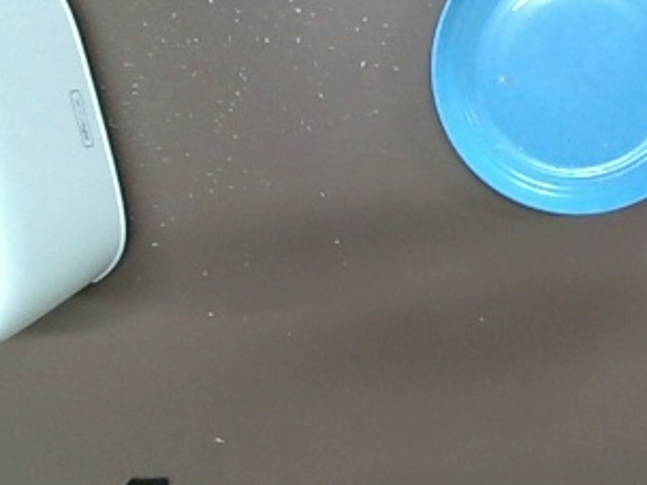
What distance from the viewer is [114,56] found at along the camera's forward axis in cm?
59.0

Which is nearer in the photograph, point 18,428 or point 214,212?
point 214,212

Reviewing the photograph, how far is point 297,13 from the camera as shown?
563 mm

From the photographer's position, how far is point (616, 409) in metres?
0.604

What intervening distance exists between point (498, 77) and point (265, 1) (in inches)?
6.51

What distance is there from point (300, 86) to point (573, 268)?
23.2 cm

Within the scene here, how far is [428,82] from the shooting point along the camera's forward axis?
1.839 ft

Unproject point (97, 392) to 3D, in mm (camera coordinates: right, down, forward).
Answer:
(-164, 109, 662)

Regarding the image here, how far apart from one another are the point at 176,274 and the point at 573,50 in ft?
1.063

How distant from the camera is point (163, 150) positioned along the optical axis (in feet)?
1.980

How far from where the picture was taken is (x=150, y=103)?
0.596m

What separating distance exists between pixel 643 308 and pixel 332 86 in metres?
0.275

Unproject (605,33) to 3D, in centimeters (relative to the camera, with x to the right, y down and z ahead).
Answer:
(18.7, -14.0, 52.3)

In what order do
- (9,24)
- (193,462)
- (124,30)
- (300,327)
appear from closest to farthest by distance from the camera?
(9,24), (124,30), (300,327), (193,462)

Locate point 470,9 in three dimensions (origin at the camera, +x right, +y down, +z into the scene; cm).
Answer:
(9.6, -15.3, 52.9)

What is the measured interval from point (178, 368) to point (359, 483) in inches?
6.39

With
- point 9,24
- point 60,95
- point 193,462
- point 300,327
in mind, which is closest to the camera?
point 9,24

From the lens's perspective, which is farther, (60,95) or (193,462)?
(193,462)

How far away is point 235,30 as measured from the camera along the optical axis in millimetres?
572

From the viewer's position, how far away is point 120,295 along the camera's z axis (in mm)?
638

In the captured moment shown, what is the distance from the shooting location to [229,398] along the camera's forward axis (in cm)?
64.8

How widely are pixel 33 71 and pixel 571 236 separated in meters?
0.361

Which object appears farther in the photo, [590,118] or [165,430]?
[165,430]
